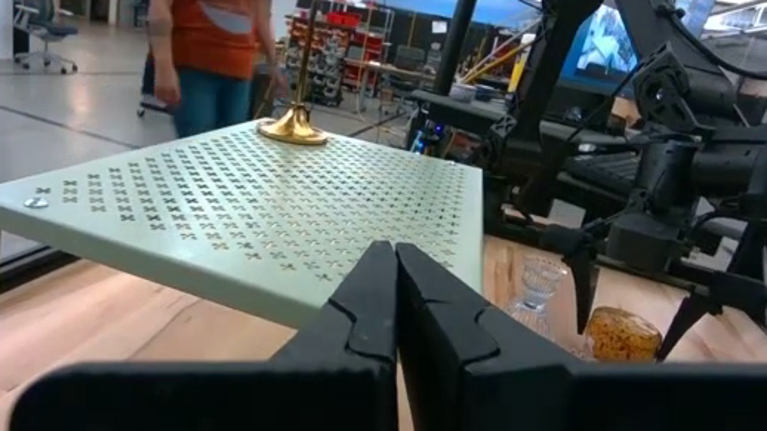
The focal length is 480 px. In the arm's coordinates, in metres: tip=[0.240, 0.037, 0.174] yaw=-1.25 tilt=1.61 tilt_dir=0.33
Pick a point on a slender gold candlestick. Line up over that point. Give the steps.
Slender gold candlestick: pixel (292, 129)
Spot straight below the gripper: (359, 416)
Offset right in the picture ≈ -0.058 m
Offset up in the picture ≈ 0.322 m
Picture right, in the arm's axes = (cos(yaw), sin(yaw)) = (cos(-1.25), sin(-1.25)) = (0.315, -0.949)
Picture up, in the arm's axes = (-sin(yaw), cos(yaw)) = (0.949, 0.315)
Move = offset right * picture right + offset up * picture up = -0.058 * (0.315, -0.949) + 0.322 * (0.949, 0.315) = (0.287, 0.156) m
Goal = tip + move = (0.240, 0.037) + (0.287, 0.156) = (0.527, 0.193) m
Length of the move = sqrt(0.287^2 + 0.156^2) = 0.327 m
Already lined up (within 0.02 m)? 0.327 >= 0.02, so no
